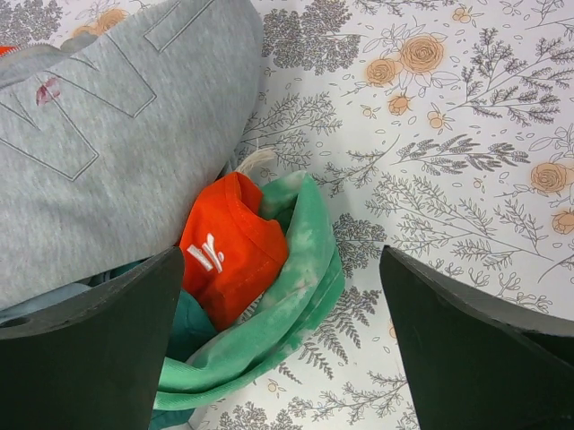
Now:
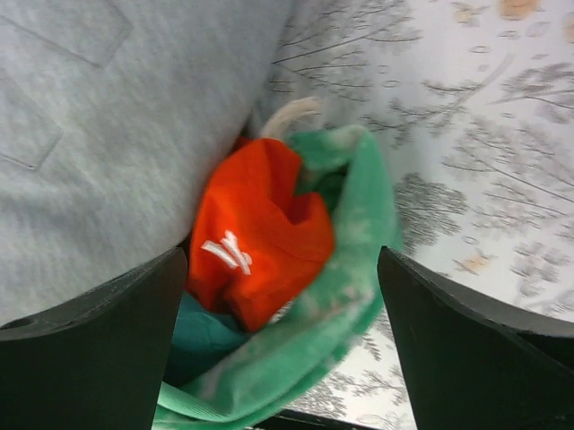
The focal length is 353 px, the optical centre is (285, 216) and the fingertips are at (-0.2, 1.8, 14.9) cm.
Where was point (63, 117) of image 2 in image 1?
[102, 145]
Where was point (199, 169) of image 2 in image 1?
[190, 192]
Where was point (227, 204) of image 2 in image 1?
[210, 211]
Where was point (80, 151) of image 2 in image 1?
[108, 170]
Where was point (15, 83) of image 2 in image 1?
[74, 123]
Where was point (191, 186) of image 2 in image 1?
[182, 204]
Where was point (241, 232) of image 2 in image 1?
[219, 232]
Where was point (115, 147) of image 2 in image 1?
[132, 170]
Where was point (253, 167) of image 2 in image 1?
[229, 185]
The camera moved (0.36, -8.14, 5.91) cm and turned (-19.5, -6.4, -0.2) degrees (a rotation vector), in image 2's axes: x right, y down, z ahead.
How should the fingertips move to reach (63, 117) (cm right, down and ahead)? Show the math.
In image 1: (102, 145)
Lens distortion: small
With the camera's turn undone = (102, 145) rotated by (19.5, 6.4, 0.2) degrees = (129, 12)
Parallax in y = 12 - 117 = -105 px
Pixels from centre = 12 - 216 = -204 px
Depth = (focal length × move down - pixels from centre × move ahead) / parallax = (353 × (-8.14) - (-204) × 5.91) / (-105) = (-2873.42 - (-1205.64)) / (-105) = -1667.78 / (-105) = 15.9 cm
Right of the camera ≈ -10.2 cm
Down from the camera ≈ -4.5 cm
From the fingertips = (right, down, depth) - fingertips = (-10.2, -4.5, 15.9) - (-0.2, 1.8, 14.9) = (-10.0, -6.3, 1.0) cm
Is that point where the fingertips would close? no
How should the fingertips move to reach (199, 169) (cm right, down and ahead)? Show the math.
In image 1: (190, 192)
Lens distortion: small
With the camera's turn undone = (190, 192) rotated by (19.5, 6.4, 0.2) degrees = (226, 65)
Parallax in y = 65 - 169 = -104 px
Pixels from centre = 65 - 216 = -151 px
Depth = (focal length × move down - pixels from centre × move ahead) / parallax = (353 × (-8.14) - (-151) × 5.91) / (-104) = (-2873.42 - (-892.41)) / (-104) = -1981.01 / (-104) = 19.0 cm
Right of the camera = (x - centre x) × depth / focal length = (199 - 285) × 19.0 / 353 = -4.6 cm
Down from the camera = (y - centre y) × depth / focal length = (169 - 216) × 19.0 / 353 = -2.5 cm
From the fingertips = (right, down, depth) - fingertips = (-4.6, -2.5, 19.0) - (-0.2, 1.8, 14.9) = (-4.4, -4.3, 4.1) cm
Is that point where the fingertips would close? no
